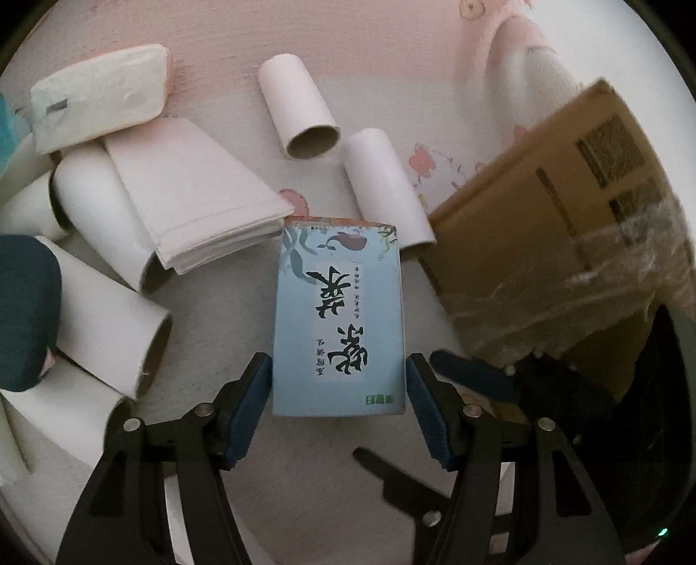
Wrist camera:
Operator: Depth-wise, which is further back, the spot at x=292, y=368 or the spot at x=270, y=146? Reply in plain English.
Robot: Probably the spot at x=270, y=146.
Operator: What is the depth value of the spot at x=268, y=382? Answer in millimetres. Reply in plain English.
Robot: Somewhere near 104 mm.
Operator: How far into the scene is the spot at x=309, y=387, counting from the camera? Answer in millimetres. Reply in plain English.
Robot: Around 105 mm.
